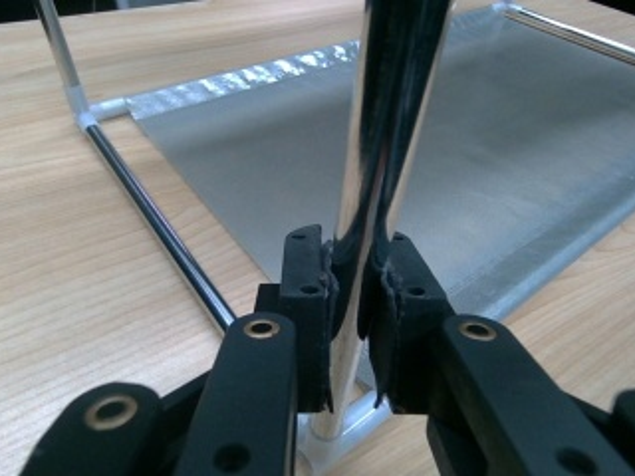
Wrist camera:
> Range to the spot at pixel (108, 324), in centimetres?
Seen from the camera, the spot at pixel (108, 324) lies at a depth of 18.1 cm.
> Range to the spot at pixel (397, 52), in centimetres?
Seen from the camera, the spot at pixel (397, 52) lies at a depth of 6.2 cm.
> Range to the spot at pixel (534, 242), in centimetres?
Seen from the camera, the spot at pixel (534, 242) lies at a depth of 23.9 cm.
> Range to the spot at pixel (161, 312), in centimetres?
Seen from the camera, the spot at pixel (161, 312) lies at a depth of 18.7 cm.
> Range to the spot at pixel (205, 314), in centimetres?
Seen from the camera, the spot at pixel (205, 314) lies at a depth of 18.9 cm.
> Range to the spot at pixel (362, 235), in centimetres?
Seen from the camera, the spot at pixel (362, 235) lies at a depth of 8.2 cm.
